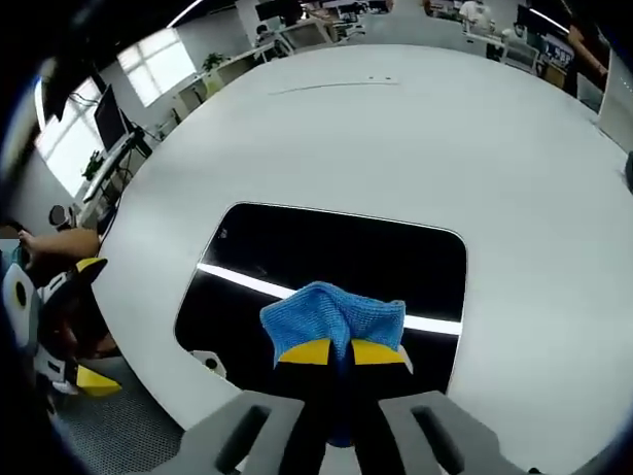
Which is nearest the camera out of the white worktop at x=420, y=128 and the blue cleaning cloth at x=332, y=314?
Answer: blue cleaning cloth
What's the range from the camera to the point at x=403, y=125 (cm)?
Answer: 24.2
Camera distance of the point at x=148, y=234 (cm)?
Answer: 27.3
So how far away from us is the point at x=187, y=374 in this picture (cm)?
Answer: 14.5
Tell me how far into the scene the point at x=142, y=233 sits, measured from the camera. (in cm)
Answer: 28.3
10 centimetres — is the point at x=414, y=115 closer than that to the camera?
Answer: No
